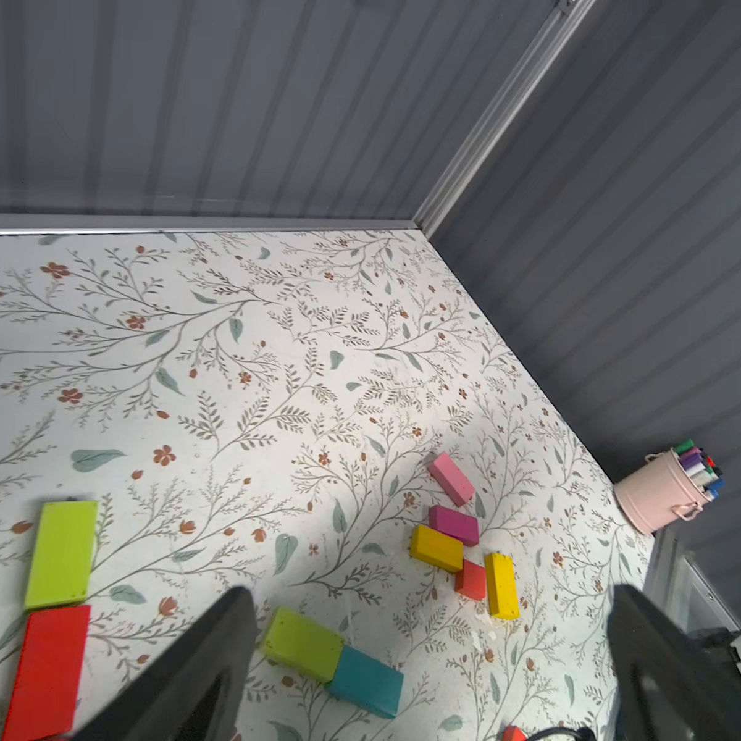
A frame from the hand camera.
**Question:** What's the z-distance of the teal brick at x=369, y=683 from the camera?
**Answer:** ~12.9 in

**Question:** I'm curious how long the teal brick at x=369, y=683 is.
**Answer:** ~2.2 in

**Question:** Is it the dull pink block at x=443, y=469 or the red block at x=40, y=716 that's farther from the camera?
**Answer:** the dull pink block

